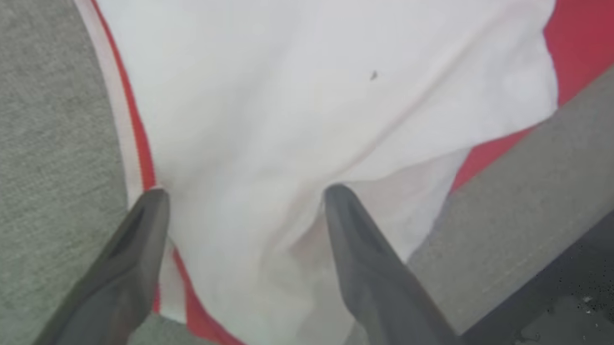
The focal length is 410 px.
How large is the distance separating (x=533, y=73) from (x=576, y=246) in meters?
0.077

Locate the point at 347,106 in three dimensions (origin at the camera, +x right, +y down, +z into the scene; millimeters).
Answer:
(11, -19, 119)

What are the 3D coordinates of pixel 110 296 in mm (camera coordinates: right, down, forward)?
(-35, 22, 69)

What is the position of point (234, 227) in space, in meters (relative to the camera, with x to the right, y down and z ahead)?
(-0.020, 0.015, 0.114)

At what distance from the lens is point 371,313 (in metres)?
0.076

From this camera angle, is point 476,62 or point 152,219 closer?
point 152,219

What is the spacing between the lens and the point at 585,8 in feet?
0.521

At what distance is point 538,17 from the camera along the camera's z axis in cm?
13.1

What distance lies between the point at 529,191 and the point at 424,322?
113mm

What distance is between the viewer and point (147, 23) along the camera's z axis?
0.107 metres

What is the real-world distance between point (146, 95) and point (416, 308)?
0.284ft

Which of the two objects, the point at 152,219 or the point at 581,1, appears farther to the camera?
the point at 581,1

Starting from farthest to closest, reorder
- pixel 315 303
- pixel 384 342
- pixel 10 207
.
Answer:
pixel 315 303, pixel 10 207, pixel 384 342

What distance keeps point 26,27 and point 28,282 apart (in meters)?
0.070

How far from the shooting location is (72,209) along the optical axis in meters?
0.105

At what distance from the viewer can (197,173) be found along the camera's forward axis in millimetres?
113

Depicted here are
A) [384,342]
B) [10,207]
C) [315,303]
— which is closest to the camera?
[384,342]

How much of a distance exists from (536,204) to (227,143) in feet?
0.394

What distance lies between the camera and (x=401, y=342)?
0.068 m

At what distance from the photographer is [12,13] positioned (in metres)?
0.104

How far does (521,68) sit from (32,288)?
15.5cm

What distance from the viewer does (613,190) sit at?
6.94 inches

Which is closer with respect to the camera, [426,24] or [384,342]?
[384,342]
